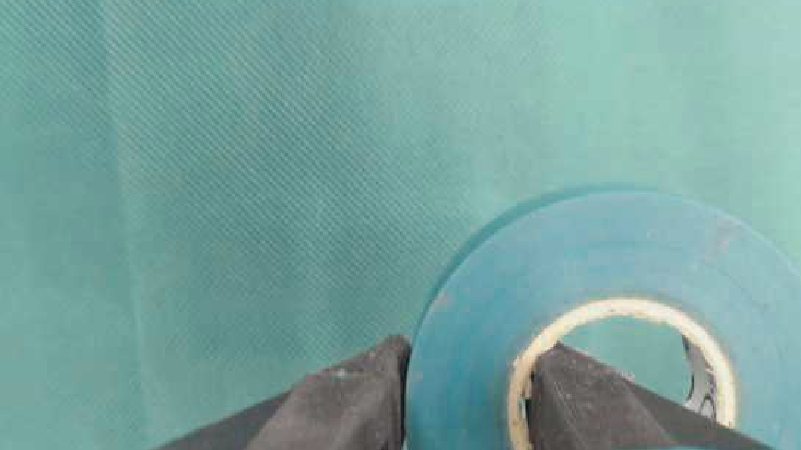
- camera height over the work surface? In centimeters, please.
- 22.5 cm
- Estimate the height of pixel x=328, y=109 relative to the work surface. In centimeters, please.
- 0.0 cm
